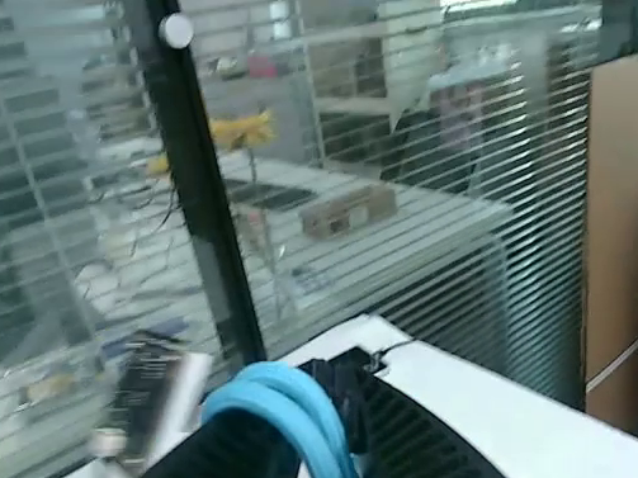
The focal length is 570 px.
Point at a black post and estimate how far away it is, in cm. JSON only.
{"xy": [169, 74], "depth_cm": 65.1}
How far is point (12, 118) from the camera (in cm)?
58.7
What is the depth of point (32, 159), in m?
0.609
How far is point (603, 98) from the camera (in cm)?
102.0
